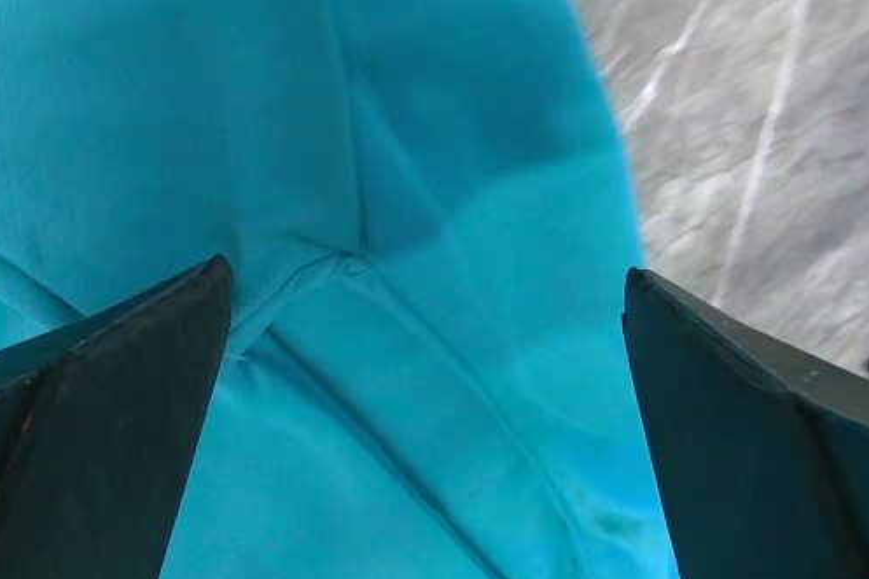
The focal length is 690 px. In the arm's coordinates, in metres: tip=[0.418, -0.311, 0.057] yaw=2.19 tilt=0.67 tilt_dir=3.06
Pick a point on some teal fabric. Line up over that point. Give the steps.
Teal fabric: pixel (247, 18)
Going straight down, the gripper lands at: (363, 215)
Error right in the image ≈ -0.025 m
Error up in the image ≈ 0.052 m
Image right, in the arm's axes = (cos(yaw), sin(yaw)) = (cos(2.19), sin(2.19)) = (-0.580, 0.814)
Image up, in the arm's axes = (-sin(yaw), cos(yaw)) = (-0.814, -0.580)
Move = error right × image right + error up × image up = -0.025 × (-0.580, 0.814) + 0.052 × (-0.814, -0.580) = (-0.028, -0.051) m
Goal = tip + move = (0.418, -0.311) + (-0.028, -0.051) = (0.390, -0.362) m
Length of the move = √((-0.028)² + (-0.051)²) = 0.058 m
Lined up before moving (within 0.02 m)? 0.058 ≥ 0.02, so no
